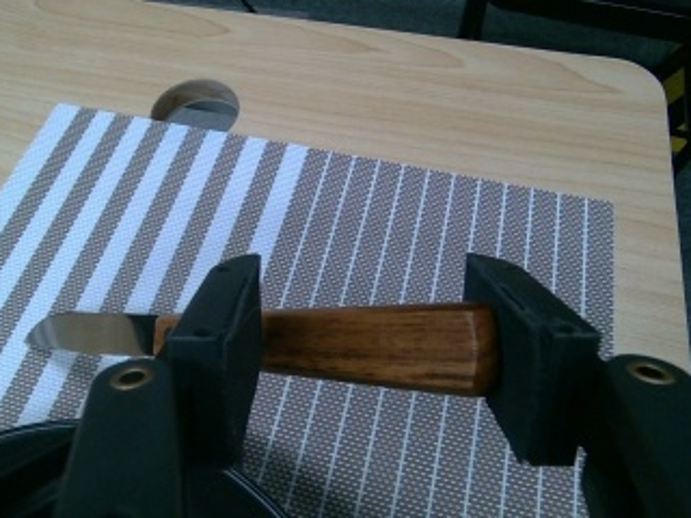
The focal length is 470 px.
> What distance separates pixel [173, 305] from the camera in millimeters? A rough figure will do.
208 mm
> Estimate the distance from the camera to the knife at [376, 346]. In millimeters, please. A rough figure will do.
93 mm
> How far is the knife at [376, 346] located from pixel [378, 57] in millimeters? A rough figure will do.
226 mm
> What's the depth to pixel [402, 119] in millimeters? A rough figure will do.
255 mm
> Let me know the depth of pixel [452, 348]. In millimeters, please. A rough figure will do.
88 mm
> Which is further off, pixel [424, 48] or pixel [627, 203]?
Pixel [424, 48]
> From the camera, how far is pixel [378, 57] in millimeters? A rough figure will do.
274 mm
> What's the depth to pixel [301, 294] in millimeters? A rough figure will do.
211 mm
